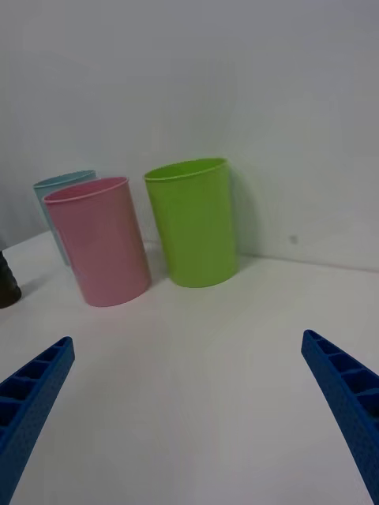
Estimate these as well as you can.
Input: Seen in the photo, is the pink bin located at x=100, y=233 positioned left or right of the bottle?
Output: Right.
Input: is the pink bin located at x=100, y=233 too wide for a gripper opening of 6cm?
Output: Yes.
